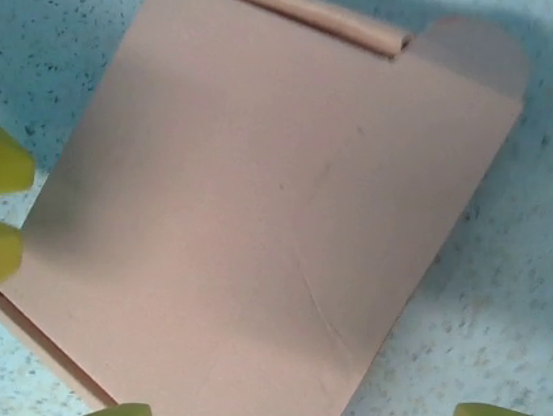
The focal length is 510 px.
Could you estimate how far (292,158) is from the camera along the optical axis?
6.29 inches

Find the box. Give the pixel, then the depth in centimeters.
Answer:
(267, 234), 15.8 centimeters

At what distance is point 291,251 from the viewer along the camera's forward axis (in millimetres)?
154

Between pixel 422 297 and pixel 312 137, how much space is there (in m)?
0.071

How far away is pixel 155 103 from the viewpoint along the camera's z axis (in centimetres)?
18.7

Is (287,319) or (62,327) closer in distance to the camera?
(287,319)

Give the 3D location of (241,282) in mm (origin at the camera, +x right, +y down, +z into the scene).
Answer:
(-11, 23, 159)

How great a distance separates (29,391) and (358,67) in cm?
20.5

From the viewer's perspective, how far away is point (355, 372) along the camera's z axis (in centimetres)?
14.1

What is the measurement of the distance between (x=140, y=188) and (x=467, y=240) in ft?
0.381

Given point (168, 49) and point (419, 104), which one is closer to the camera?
point (419, 104)

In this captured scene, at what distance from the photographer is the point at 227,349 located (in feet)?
0.514

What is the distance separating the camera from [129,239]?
180 mm

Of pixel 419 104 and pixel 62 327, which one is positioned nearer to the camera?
pixel 419 104

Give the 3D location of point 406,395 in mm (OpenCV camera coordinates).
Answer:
(46, 66, 175)

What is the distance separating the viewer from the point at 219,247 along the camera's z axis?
0.540ft

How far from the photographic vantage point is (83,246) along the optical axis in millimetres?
189

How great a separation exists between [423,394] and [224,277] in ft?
0.265
